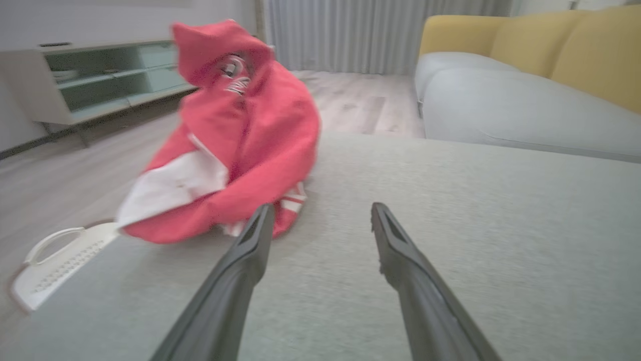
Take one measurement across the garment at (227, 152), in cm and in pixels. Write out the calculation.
Real size ≈ 17.2 cm
Endpoints: (204, 231), (260, 41)
Apparent size = sqrt((260 - 204)^2 + (231 - 41)^2) = 198 px
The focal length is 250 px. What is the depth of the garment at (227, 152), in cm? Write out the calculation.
Distance from the camera = focal length * real size / apparent size = 250 * 17.2 / 198 = 21.7 cm
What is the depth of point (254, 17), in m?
2.976
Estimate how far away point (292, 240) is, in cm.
21.7
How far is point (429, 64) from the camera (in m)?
1.738
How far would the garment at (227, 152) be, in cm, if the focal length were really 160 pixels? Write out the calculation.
Distance from the camera = focal length * real size / apparent size = 160 * 17.2 / 198 = 13.9 cm
